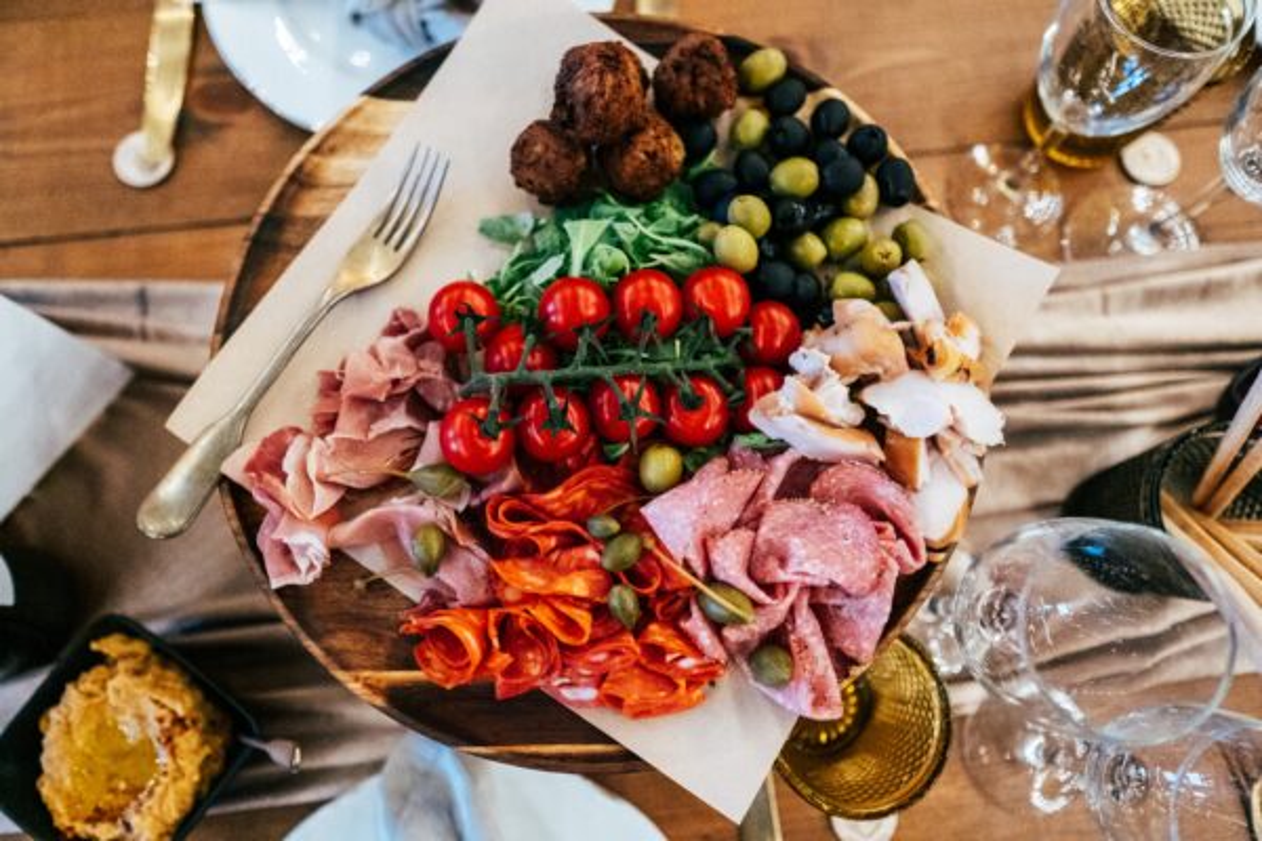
> the cured meat pile at pixel column 571, row 612 how wide
about 5 inches
> How long would the gold fork at pixel column 348, row 282 be if I held it up to a ruler?
about 8 inches
> distance the cured meat pile at pixel column 571, row 612 and the gold fork at pixel column 348, row 282
about 7 inches
> Give me the depth of the cured meat pile at pixel column 571, row 612.
about 19 inches
